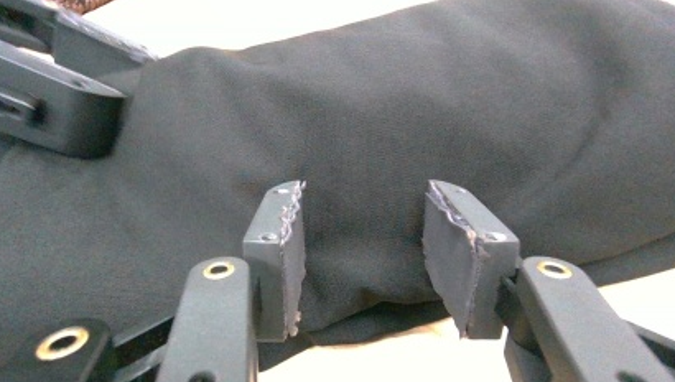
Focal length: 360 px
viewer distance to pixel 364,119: 4 in
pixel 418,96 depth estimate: 4 in
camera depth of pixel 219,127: 4 in
